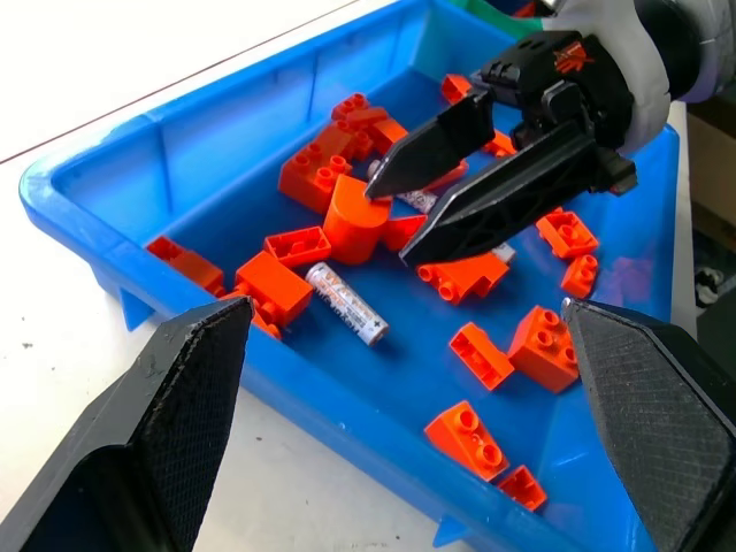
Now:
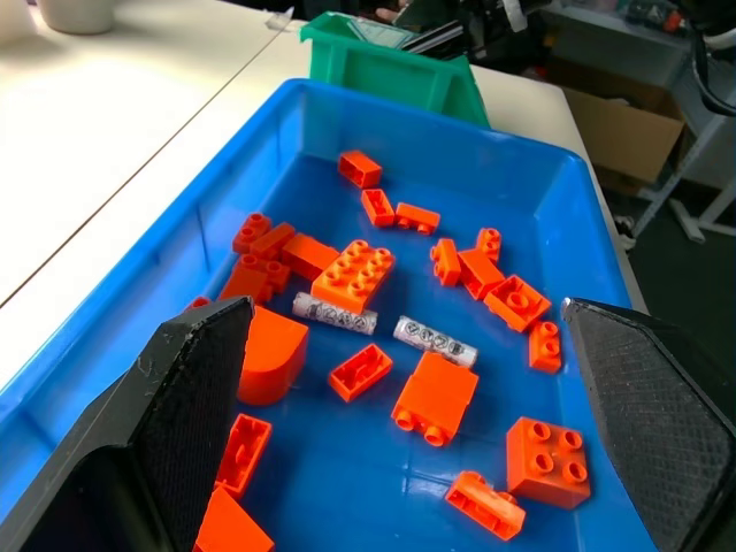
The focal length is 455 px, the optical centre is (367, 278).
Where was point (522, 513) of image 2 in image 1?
[511, 367]
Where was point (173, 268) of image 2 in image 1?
[284, 95]
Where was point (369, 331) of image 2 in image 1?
[426, 209]
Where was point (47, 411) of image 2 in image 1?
[172, 141]
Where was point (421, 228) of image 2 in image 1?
[499, 153]
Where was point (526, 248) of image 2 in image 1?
[592, 204]
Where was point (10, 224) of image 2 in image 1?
[162, 48]
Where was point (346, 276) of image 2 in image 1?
hidden
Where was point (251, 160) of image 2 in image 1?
[369, 44]
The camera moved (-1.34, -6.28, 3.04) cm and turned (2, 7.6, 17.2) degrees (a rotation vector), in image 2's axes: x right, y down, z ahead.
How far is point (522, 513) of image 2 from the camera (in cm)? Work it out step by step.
Same point in image 1: (511, 367)
Lens distortion: small
With the camera's turn undone = (511, 367) rotated by (-2, -7.6, -17.2) degrees = (470, 343)
Parallax in y = 343 - 513 = -170 px
Pixels from centre = 343 - 278 = 65 px
Depth = (focal length * move down - pixels from centre * move ahead) / parallax = (455 * (-6.28) - 65 * 3.04) / (-170) = (-2857.4 - 197.6) / (-170) = -3055 / (-170) = 18.0 cm
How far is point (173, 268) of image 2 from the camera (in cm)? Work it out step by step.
Same point in image 1: (284, 95)
Lens distortion: small
With the camera's turn undone = (284, 95) rotated by (-2, -7.6, -17.2) degrees = (172, 148)
Parallax in y = 148 - 268 = -120 px
Pixels from centre = 148 - 278 = -130 px
Depth = (focal length * move down - pixels from centre * move ahead) / parallax = (455 * (-6.28) - (-130) * 3.04) / (-120) = (-2857.4 - (-395.2)) / (-120) = -2462.2 / (-120) = 20.5 cm
